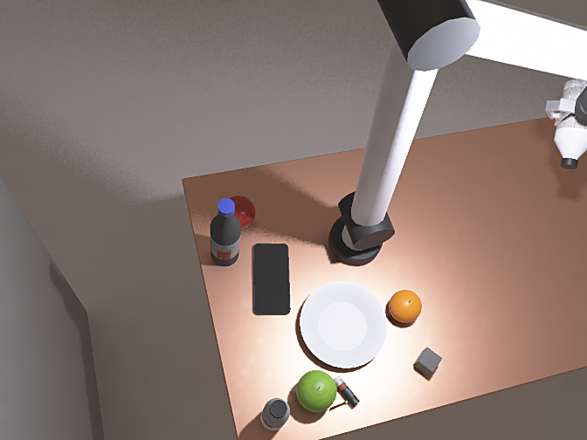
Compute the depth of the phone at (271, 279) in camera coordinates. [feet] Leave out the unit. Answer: 4.3
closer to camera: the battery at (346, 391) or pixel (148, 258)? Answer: battery at (346, 391)
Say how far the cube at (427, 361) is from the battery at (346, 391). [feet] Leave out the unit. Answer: 0.6
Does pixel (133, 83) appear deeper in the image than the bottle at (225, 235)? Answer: Yes
